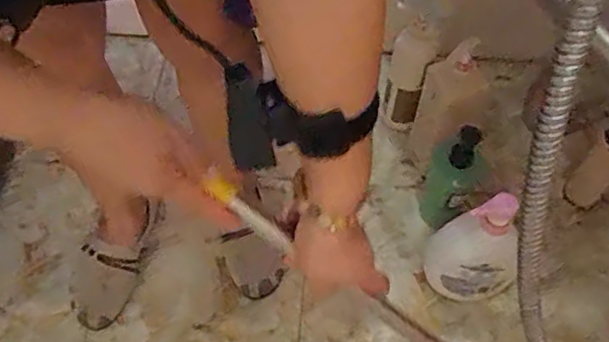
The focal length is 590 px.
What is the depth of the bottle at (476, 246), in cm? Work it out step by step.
Opposite edges: (491, 197), (491, 296)
Physical size: about 13.1 cm
Size in the image = 296 - 197 = 99 px
Depth = focal length * physical size / size in the image = 590 * 13.1 / 99 = 78.1 cm
